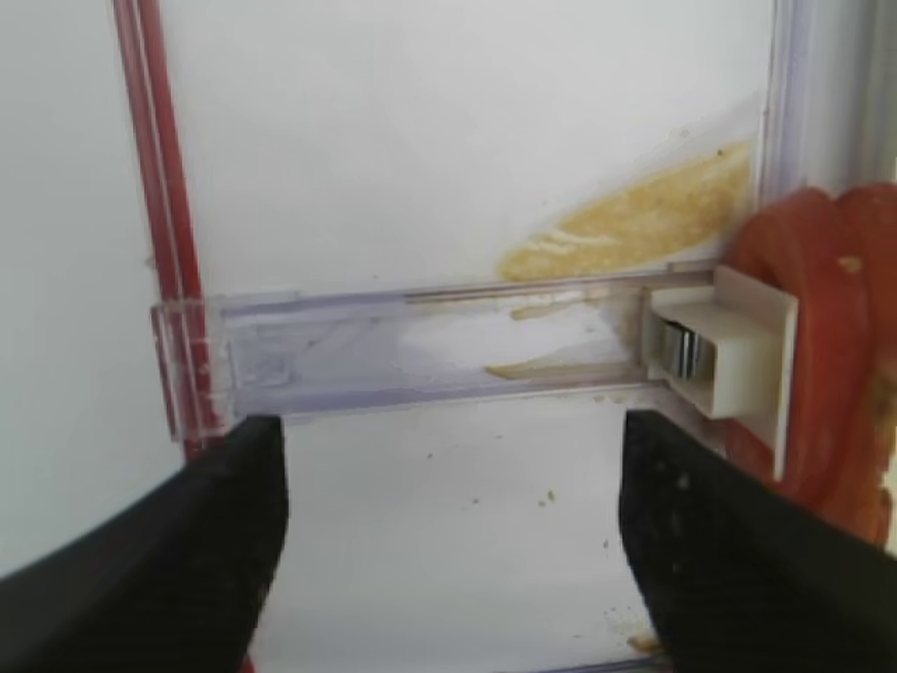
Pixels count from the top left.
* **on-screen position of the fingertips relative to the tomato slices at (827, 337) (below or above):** below
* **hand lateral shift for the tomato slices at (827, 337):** right by 8 cm
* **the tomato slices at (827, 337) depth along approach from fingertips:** 3 cm
